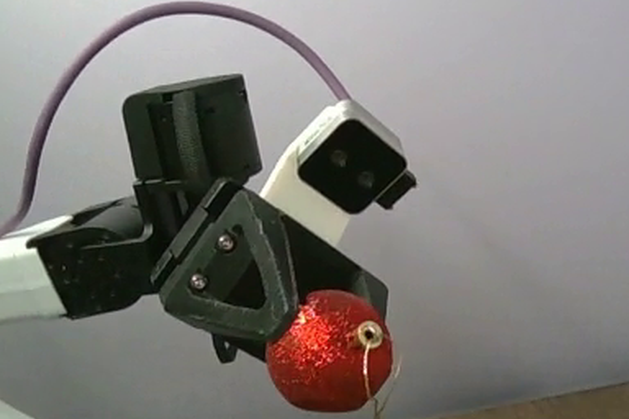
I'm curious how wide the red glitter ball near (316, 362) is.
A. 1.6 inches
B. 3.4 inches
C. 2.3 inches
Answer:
A. 1.6 inches
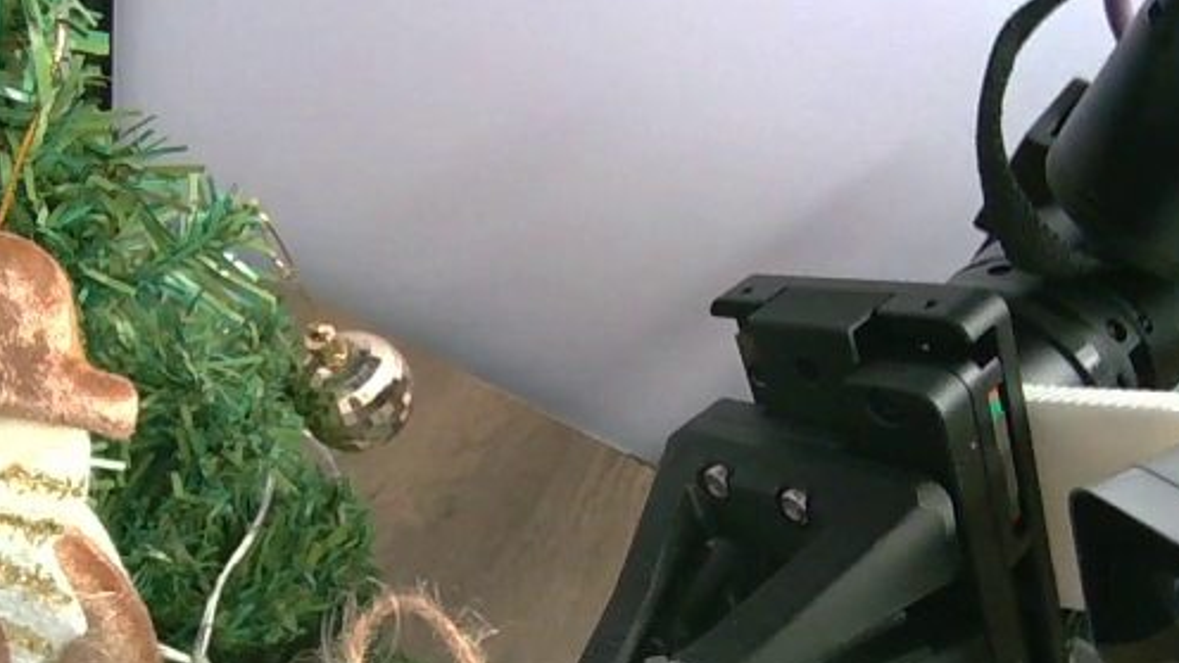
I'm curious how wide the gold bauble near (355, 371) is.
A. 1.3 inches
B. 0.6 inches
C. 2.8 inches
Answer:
A. 1.3 inches
